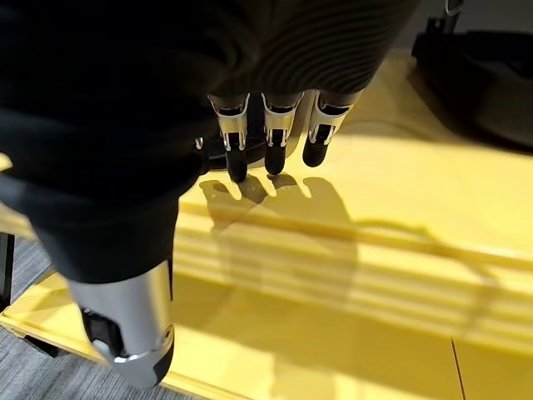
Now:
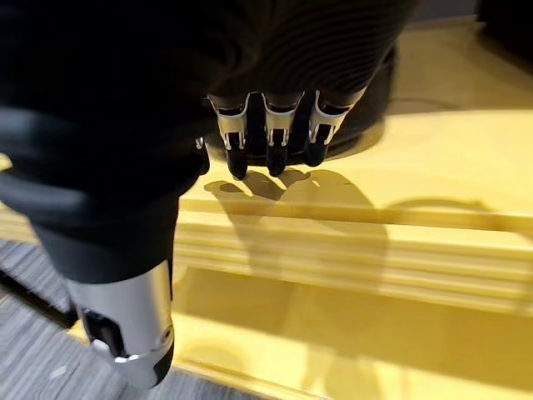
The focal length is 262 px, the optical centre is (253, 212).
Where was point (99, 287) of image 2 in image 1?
on the gripper
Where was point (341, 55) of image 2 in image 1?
on the gripper
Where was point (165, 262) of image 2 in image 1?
on the gripper
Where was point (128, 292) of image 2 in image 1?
on the gripper
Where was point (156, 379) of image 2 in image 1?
on the gripper
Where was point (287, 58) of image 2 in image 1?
on the gripper
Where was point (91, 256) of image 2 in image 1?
on the gripper
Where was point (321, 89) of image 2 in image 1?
on the gripper
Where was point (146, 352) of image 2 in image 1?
on the gripper
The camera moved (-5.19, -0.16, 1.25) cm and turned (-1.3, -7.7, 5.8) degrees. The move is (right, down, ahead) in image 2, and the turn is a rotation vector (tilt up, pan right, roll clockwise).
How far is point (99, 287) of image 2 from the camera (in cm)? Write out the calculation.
Same point in image 1: it moves with the camera, so can't triangulate
Depth by eye ≈ 6.8 cm
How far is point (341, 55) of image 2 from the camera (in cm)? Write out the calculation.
Same point in image 1: it moves with the camera, so can't triangulate
Depth by eye ≈ 6.8 cm
